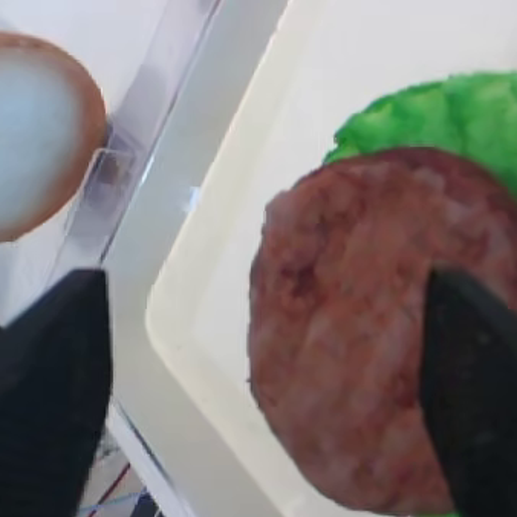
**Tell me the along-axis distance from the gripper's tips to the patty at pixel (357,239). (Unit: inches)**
Something like 2.4 inches.

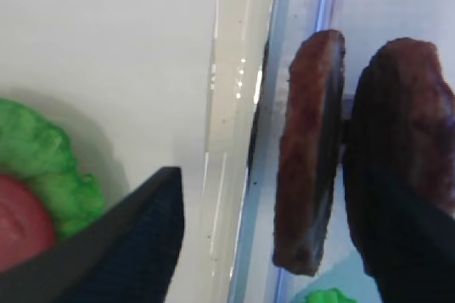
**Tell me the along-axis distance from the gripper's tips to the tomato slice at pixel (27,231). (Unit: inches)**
Something like 1.7 inches.

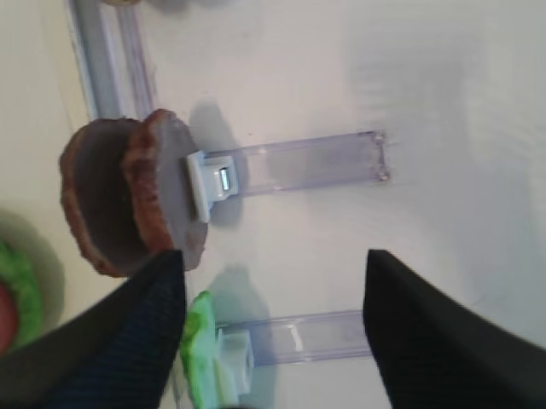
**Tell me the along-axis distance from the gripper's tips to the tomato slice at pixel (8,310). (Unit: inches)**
Something like 5.0 inches.

